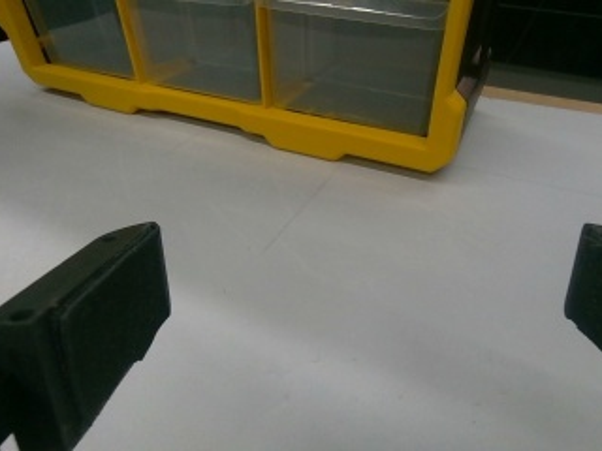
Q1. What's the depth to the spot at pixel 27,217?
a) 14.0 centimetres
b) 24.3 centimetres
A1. b

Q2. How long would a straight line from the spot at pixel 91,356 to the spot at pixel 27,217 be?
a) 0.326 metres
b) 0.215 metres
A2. b

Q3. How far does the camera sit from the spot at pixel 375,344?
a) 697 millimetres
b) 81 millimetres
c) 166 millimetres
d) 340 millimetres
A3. c

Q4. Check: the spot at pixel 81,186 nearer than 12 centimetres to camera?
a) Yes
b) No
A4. b

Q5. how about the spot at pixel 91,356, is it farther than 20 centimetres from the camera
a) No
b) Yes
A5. a

